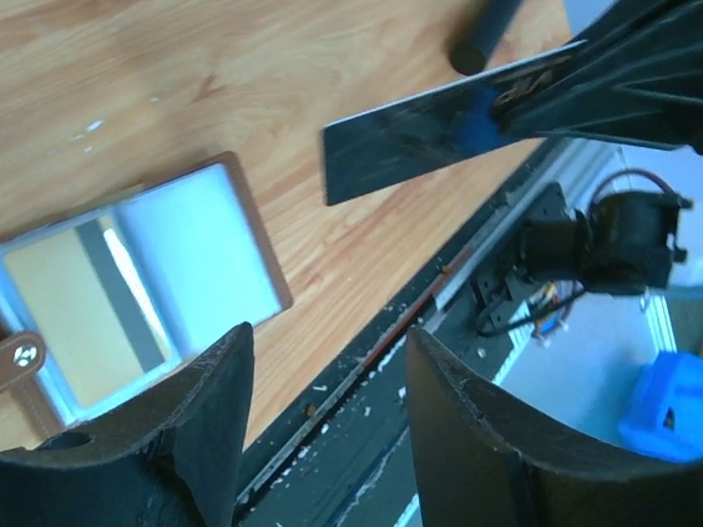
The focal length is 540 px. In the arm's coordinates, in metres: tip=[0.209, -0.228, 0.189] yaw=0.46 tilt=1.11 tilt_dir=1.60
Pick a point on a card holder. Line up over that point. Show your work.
Card holder: at (101, 294)
Where the gripper would land: (118, 318)
Gap right in the image ≈ -0.009 m
Gap up in the image ≈ 0.012 m
Image right, in the arm's axes = (cos(yaw), sin(yaw)) = (cos(0.46), sin(0.46)) = (0.896, 0.444)
Image up, in the arm's axes = (-sin(yaw), cos(yaw)) = (-0.444, 0.896)
Move = gap right × image right + gap up × image up = -0.009 × (0.896, 0.444) + 0.012 × (-0.444, 0.896) = (-0.013, 0.007) m
New position = tip + move = (0.209, -0.228) + (-0.013, 0.007) = (0.196, -0.221) m
Distance to move = √((-0.013)² + 0.007²) = 0.015 m
Lined up before the move (within 0.02 m)? 0.015 < 0.02, so yes
